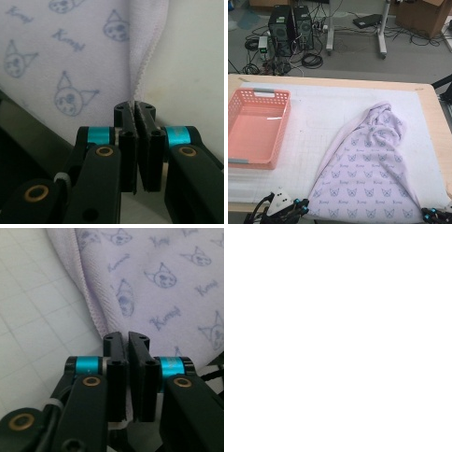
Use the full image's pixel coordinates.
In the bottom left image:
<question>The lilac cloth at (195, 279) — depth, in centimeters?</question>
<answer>Roughly 17.0 centimeters.</answer>
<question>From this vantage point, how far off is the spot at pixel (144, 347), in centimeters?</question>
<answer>Roughly 8.7 centimeters.</answer>
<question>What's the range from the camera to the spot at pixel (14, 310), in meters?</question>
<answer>Roughly 0.121 meters.</answer>
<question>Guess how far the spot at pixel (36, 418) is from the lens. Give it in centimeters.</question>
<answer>Roughly 5.5 centimeters.</answer>
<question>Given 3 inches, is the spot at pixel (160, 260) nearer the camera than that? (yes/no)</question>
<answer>No.</answer>
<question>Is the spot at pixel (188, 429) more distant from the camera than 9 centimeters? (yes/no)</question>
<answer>No.</answer>
